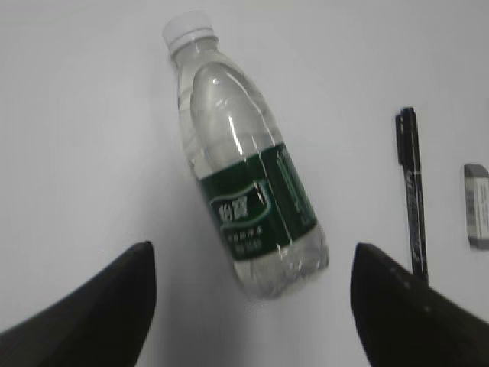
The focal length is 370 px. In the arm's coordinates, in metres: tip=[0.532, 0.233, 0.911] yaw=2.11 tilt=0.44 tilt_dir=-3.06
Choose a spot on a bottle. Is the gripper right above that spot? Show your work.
Bottle: pixel (244, 192)
Going straight down, the gripper lands at: (207, 225)
Error right in the picture ≈ 0.016 m
Error up in the picture ≈ 0.024 m
Picture right, in the arm's axes = (cos(yaw), sin(yaw)) = (cos(2.11), sin(2.11)) = (-0.513, 0.858)
Picture up, in the arm's axes = (-sin(yaw), cos(yaw)) = (-0.858, -0.513)
Move = error right * picture right + error up * picture up = 0.016 * (-0.513, 0.858) + 0.024 * (-0.858, -0.513) = (-0.029, 0.001) m
New position = tip + move = (0.532, 0.233) + (-0.029, 0.001) = (0.503, 0.234) m
Length of the move = sqrt((-0.029)^2 + 0.001^2) = 0.029 m
Lined up (within 0.02 m)? 0.029 >= 0.02, so no
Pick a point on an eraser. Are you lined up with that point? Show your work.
Eraser: pixel (475, 216)
Going straight down, the gripper lands at: (207, 225)
Error right in the picture ≈ 0.204 m
Error up in the picture ≈ 0.005 m
Picture right, in the arm's axes = (cos(yaw), sin(yaw)) = (cos(2.11), sin(2.11)) = (-0.513, 0.858)
Picture up, in the arm's axes = (-sin(yaw), cos(yaw)) = (-0.858, -0.513)
Move = error right * picture right + error up * picture up = 0.204 * (-0.513, 0.858) + 0.005 * (-0.858, -0.513) = (-0.109, 0.172) m
New position = tip + move = (0.532, 0.233) + (-0.109, 0.172) = (0.423, 0.405) m
Length of the move = sqrt((-0.109)^2 + 0.172^2) = 0.204 m
Lined up (within 0.02 m)? 0.204 >= 0.02, so no
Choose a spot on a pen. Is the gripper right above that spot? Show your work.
Pen: pixel (412, 195)
Going straight down, the gripper lands at: (207, 225)
Error right in the picture ≈ 0.154 m
Error up in the picture ≈ 0.021 m
Picture right, in the arm's axes = (cos(yaw), sin(yaw)) = (cos(2.11), sin(2.11)) = (-0.513, 0.858)
Picture up, in the arm's axes = (-sin(yaw), cos(yaw)) = (-0.858, -0.513)
Move = error right * picture right + error up * picture up = 0.154 * (-0.513, 0.858) + 0.021 * (-0.858, -0.513) = (-0.097, 0.121) m
New position = tip + move = (0.532, 0.233) + (-0.097, 0.121) = (0.435, 0.354) m
Length of the move = sqrt((-0.097)^2 + 0.121^2) = 0.155 m
Lined up (within 0.02 m)? 0.155 >= 0.02, so no
